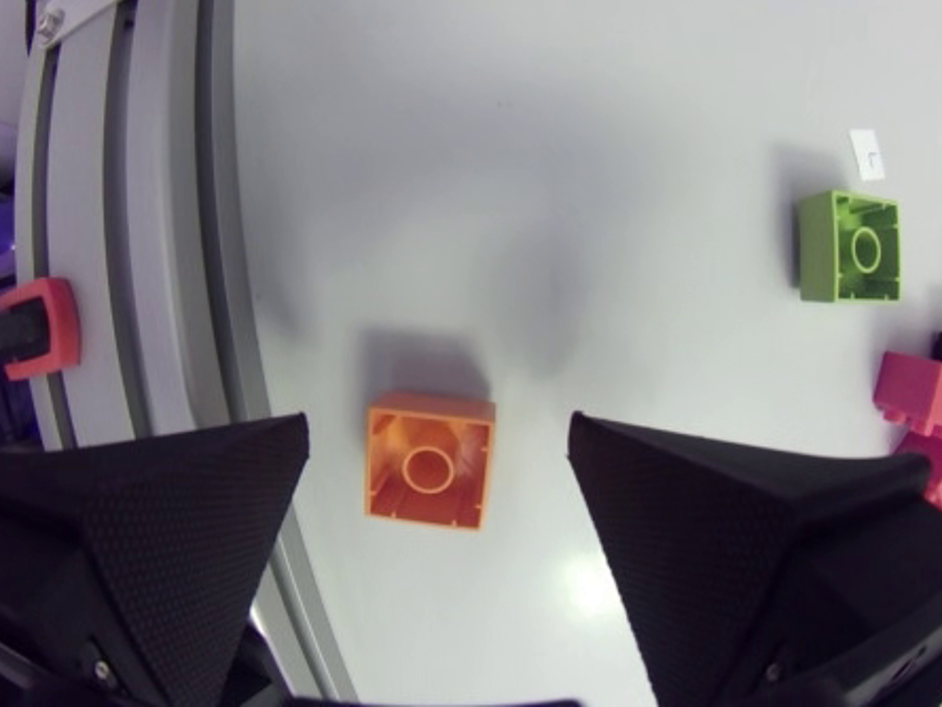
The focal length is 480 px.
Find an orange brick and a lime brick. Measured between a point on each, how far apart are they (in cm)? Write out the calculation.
Orange brick: at (428, 464), depth ~ 12.2 cm
Lime brick: at (845, 246), depth ~ 10.2 cm
Gap in the image plane ~ 13.3 cm
Depth gap = 12.2 - 10.2 = 2.0 cm
Total distance = sqrt(gap in the image plane**2 + depth gap**2) = sqrt(13.3**2 + 2.0**2) = 13.4 cm
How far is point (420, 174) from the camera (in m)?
0.136
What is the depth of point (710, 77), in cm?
12.3
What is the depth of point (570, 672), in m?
0.135
